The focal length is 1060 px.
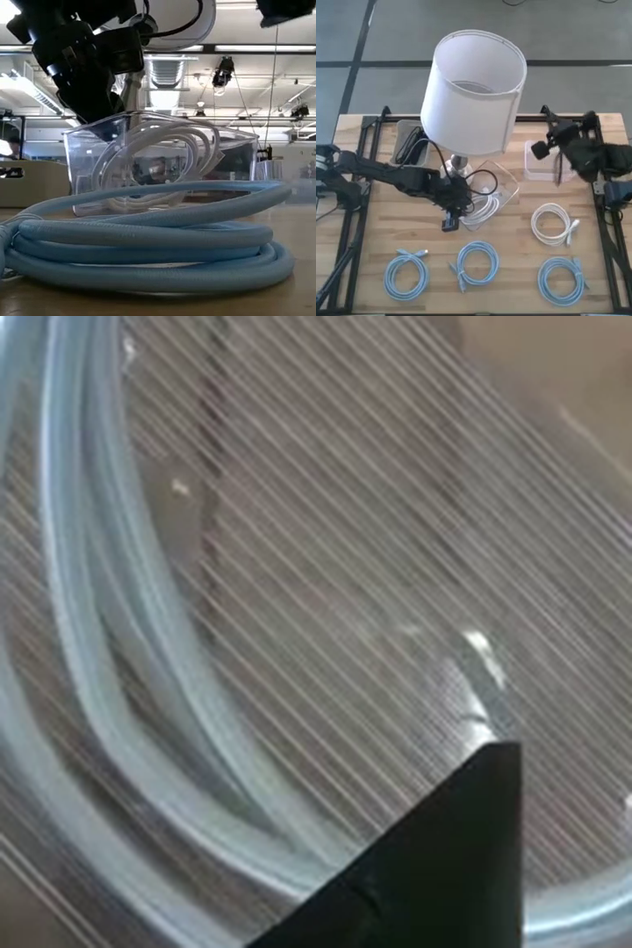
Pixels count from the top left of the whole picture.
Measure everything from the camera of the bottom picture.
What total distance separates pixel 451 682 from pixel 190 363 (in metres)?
0.073

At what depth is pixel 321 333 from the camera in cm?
19.4

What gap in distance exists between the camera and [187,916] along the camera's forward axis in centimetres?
17.0

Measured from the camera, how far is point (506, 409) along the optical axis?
191mm

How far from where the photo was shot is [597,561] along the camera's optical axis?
7.29 inches

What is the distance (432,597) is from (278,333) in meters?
0.056

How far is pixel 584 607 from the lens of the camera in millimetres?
184

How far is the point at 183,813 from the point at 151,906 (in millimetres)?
15

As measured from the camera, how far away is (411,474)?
189 mm

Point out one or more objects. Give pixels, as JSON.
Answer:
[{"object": "white cable", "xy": [451, 503]}]

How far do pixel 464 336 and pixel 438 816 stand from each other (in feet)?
0.419

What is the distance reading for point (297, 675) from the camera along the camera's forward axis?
18.3cm

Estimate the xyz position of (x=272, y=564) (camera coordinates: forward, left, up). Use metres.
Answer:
(0.186, 0.007, 0.012)

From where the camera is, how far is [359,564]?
186mm

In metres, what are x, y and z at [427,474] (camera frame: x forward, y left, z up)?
(0.189, -0.021, 0.028)
